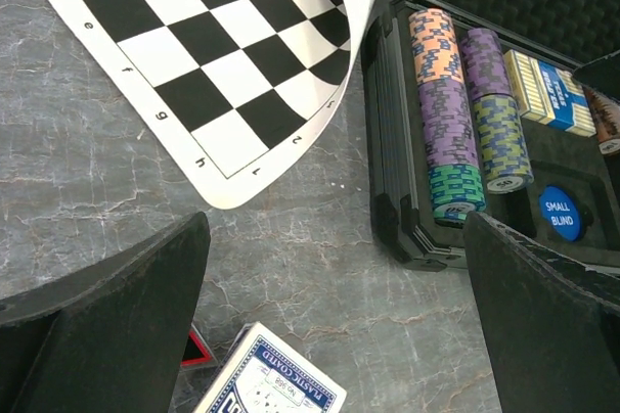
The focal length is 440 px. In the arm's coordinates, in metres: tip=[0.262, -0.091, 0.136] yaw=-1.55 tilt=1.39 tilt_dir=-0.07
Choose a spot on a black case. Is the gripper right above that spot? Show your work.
Black case: pixel (619, 248)
Spot straight below the gripper: (231, 297)
Error right in the picture ≈ 0.302 m
Error up in the picture ≈ 0.056 m
Picture right, in the arm's axes = (cos(yaw), sin(yaw)) = (cos(-1.55), sin(-1.55)) = (0.021, -1.000)
Picture up, in the arm's axes = (-sin(yaw), cos(yaw)) = (1.000, 0.021)
Move = error right × picture right + error up × picture up = 0.302 × (0.021, -1.000) + 0.056 × (1.000, 0.021) = (0.062, -0.301) m
Target = tip + move = (0.262, -0.091) + (0.062, -0.301) = (0.324, -0.392) m
Length of the move = √(0.062² + (-0.301)²) = 0.307 m
Lined up (within 0.02 m)? 0.307 ≥ 0.02, so no
